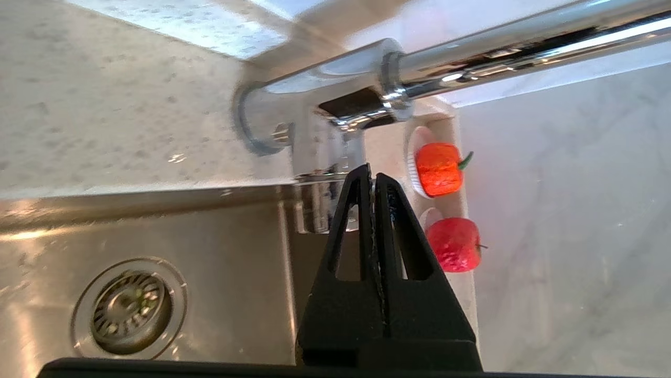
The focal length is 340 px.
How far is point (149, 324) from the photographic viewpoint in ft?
1.293

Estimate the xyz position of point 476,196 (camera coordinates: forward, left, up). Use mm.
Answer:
(520, -214, -5)

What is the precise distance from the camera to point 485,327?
0.523 m

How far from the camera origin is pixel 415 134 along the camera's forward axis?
19.30 inches

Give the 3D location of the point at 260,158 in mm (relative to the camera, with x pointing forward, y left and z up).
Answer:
(257, 58, 26)

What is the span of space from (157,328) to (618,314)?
0.574 metres

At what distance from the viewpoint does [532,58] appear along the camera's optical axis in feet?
0.499

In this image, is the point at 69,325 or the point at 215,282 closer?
the point at 69,325

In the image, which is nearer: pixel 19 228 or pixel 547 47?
pixel 547 47

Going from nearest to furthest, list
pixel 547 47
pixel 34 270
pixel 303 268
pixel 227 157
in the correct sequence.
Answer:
1. pixel 547 47
2. pixel 227 157
3. pixel 34 270
4. pixel 303 268

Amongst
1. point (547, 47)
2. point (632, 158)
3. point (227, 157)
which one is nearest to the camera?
point (547, 47)

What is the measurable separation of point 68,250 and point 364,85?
1.089ft

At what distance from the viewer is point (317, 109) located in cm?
20.9

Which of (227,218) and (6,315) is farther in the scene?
(227,218)

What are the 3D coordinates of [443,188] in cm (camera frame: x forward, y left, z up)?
(47.7, -15.0, 0.6)

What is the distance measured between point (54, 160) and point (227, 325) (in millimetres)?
361

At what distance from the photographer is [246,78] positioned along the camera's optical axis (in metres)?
0.255

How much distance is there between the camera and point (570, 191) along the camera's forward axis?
451 millimetres

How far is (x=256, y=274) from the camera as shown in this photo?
0.506 m

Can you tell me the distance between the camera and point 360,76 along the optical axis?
19.1 cm

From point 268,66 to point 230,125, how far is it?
0.063m

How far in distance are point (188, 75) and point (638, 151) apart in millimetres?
501

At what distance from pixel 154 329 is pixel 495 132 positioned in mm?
524
